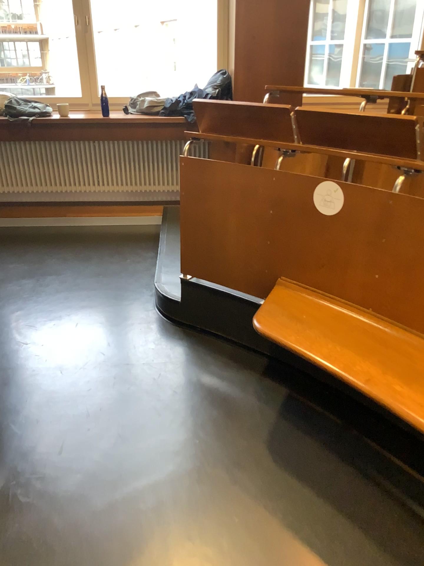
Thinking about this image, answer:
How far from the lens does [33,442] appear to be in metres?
1.95

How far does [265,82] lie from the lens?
3.95 m

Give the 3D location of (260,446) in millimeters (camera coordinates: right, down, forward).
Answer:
(204, 699, 1929)

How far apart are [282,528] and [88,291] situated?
2071 mm

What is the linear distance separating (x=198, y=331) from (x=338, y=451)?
1.07 metres

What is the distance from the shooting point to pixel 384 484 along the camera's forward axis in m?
1.76

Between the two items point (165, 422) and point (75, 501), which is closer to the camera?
point (75, 501)

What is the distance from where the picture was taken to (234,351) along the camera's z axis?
256 centimetres

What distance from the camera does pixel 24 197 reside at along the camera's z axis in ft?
14.9

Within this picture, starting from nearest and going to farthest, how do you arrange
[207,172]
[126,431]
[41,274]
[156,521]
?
[156,521] < [126,431] < [207,172] < [41,274]

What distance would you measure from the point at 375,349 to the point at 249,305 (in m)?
0.82

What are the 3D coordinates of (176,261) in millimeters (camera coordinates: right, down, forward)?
(-235, -108, 3189)

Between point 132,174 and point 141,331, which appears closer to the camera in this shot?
point 141,331

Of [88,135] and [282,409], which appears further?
[88,135]

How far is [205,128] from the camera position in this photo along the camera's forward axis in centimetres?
233

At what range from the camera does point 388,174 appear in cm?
182

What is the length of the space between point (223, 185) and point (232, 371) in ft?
3.07

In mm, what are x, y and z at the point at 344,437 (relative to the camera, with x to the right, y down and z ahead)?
(564, 680, 1978)

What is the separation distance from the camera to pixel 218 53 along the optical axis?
4.52 metres

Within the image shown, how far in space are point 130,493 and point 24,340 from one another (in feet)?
4.19

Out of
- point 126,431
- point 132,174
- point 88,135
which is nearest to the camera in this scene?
point 126,431

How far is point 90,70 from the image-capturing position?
445cm

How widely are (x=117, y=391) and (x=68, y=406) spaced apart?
23 centimetres
